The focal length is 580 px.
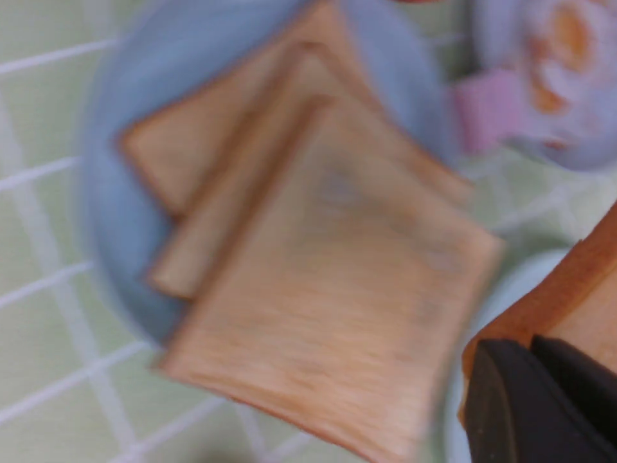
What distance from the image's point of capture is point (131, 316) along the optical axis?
0.708ft

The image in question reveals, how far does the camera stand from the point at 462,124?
29.4 centimetres

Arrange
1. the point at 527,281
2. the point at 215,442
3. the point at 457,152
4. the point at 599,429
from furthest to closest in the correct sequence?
the point at 527,281, the point at 457,152, the point at 215,442, the point at 599,429

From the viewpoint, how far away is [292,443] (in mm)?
270

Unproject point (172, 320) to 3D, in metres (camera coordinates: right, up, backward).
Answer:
(-0.053, -0.035, -0.225)

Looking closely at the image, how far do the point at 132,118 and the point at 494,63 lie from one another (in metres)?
0.21

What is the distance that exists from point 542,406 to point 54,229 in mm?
185

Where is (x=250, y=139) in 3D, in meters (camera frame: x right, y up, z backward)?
(-0.022, 0.035, -0.223)

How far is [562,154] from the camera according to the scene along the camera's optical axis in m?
0.36

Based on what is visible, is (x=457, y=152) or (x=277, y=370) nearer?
(x=277, y=370)

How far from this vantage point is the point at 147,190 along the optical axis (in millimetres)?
224

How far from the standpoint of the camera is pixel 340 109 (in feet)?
0.79

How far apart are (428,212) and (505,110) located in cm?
8.6

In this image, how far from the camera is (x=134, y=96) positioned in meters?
0.22

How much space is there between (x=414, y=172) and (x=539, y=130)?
133 mm

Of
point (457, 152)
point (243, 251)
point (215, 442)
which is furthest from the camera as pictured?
point (457, 152)

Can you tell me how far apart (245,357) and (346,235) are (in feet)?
0.20

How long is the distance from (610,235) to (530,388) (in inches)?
1.82

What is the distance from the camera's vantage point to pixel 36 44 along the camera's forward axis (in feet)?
0.71

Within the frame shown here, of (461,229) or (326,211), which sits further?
(461,229)

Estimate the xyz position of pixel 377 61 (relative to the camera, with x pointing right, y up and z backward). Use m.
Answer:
(0.034, 0.084, -0.289)

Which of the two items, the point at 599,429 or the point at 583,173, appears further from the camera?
the point at 583,173

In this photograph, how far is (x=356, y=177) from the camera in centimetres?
23.5
